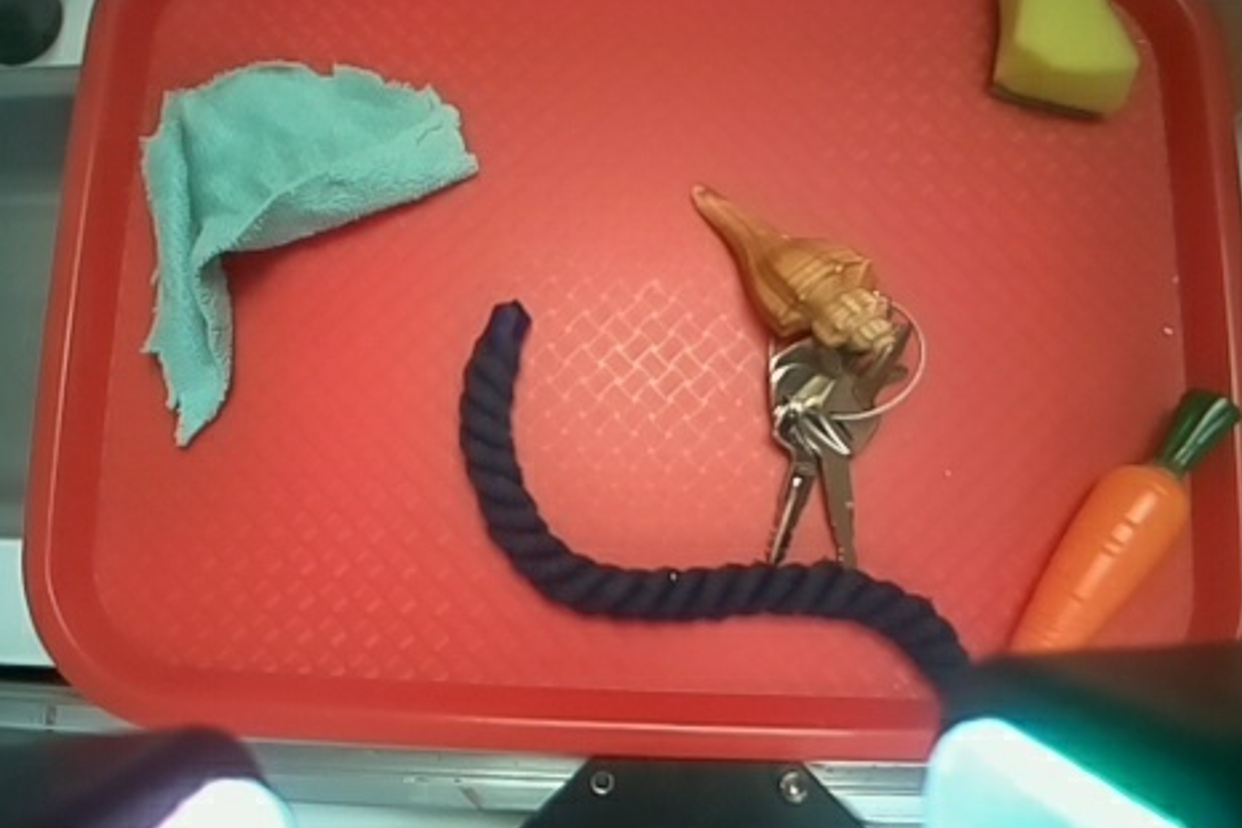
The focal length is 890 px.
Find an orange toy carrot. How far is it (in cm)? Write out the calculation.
Pixel: (1112, 548)
Endpoints: (1084, 501), (1166, 555)
Size in the image = √((1166 − 1084)² + (555 − 501)²) = 98 px
Actual size ≈ 3.2 cm
Depth = focal length × actual size ÷ size in the image = 890 × 3.2 ÷ 98 = 29.1 cm
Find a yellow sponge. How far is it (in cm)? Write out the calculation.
Pixel: (1064, 28)
Endpoints: (999, 22), (1121, 26)
Size in the image = √((1121 − 999)² + (26 − 22)²) = 122 px
Actual size ≈ 4.2 cm
Depth = focal length × actual size ÷ size in the image = 890 × 4.2 ÷ 122 = 30.6 cm
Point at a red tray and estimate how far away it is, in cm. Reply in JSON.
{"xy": [612, 12], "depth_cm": 31.2}
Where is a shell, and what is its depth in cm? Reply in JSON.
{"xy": [805, 281], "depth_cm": 27.0}
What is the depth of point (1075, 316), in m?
0.303
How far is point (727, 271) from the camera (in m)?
0.302
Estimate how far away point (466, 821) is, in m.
0.286
